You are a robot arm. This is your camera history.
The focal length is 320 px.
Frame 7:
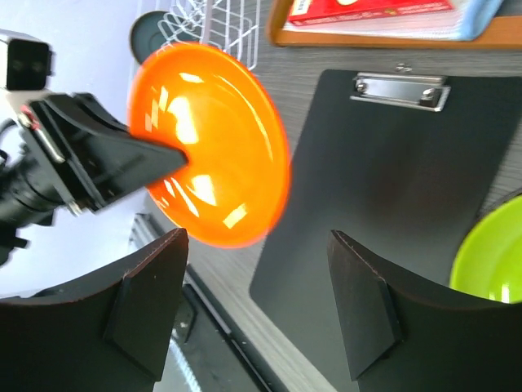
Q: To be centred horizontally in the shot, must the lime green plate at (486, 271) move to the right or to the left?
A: Left
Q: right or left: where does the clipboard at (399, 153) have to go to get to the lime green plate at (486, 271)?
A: Right
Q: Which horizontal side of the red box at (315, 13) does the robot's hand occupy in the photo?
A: Left
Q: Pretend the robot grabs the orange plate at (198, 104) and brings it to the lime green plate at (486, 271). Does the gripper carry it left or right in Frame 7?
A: Right
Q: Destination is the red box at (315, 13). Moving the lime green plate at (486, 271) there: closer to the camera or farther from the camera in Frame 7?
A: Farther
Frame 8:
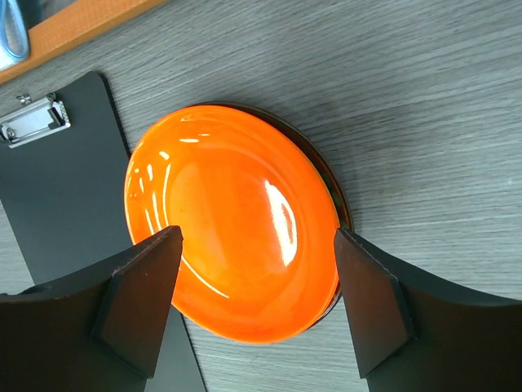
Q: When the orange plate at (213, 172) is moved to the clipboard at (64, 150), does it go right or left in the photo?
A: Left
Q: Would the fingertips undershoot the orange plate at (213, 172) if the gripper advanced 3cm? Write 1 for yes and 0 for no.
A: 1
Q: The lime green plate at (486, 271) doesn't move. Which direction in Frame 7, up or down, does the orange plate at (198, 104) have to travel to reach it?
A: Down
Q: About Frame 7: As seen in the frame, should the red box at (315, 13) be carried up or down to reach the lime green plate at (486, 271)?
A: Down
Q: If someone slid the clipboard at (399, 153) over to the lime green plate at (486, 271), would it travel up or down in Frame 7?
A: Down
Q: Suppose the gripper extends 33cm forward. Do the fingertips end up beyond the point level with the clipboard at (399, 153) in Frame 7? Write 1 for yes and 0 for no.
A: 1
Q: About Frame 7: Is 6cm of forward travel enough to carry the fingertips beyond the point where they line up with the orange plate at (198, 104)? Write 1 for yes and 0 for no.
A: 0
